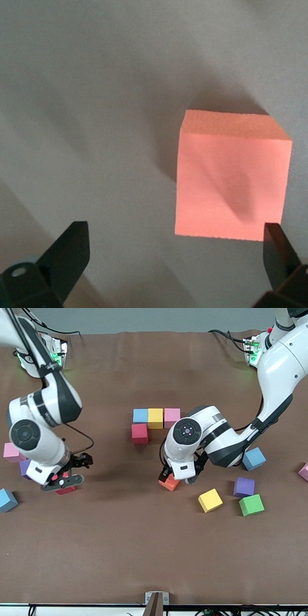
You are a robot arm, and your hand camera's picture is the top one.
Operator: In the wrist cam, what up/down offset separates the end effector's pointing axis from the orange block at x=232, y=174 (inches)? Digits only. Positive means down.
Robot: -1.5
Operator: How far to the left or right of where the gripper is pointing is the orange block at x=232, y=174 (inches)? Digits only. Use signs: + is right.
Robot: +1.2
